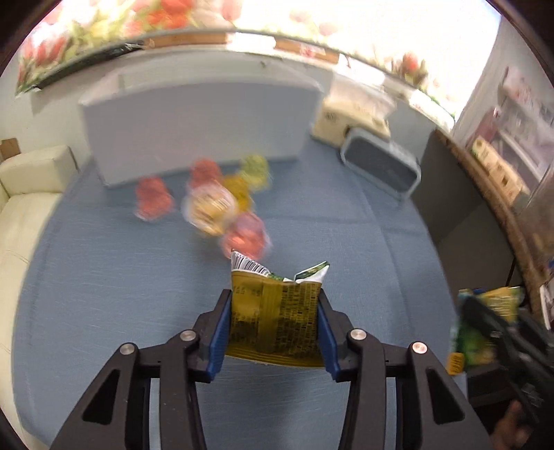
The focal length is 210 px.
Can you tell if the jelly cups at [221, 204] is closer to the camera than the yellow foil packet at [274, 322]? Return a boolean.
false
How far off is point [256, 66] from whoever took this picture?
0.317 m
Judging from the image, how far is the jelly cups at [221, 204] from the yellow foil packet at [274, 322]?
0.123 m
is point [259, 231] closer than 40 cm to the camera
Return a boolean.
true
